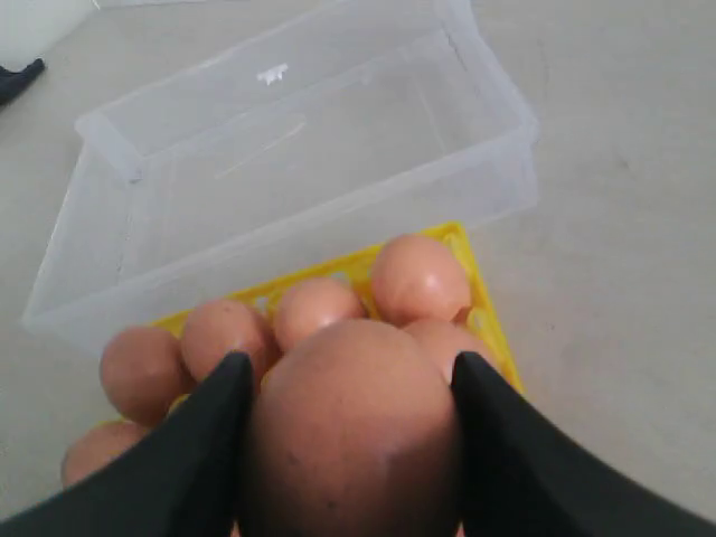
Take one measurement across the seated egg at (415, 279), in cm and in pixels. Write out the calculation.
Physical size: about 4.0 cm
Edge pixels: (371, 281), (465, 277)
Size in pixels = sqrt((465 - 371)^2 + (281 - 277)^2) = 94 px
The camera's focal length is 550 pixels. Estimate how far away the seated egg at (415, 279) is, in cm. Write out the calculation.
Depth = focal length * physical size / size in pixels = 550 * 4.0 / 94 = 23.4 cm
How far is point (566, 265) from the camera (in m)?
0.28
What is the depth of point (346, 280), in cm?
27.3
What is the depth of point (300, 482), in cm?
8.5
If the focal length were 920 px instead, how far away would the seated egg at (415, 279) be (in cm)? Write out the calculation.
Depth = focal length * physical size / size in pixels = 920 * 4.0 / 94 = 39.1 cm
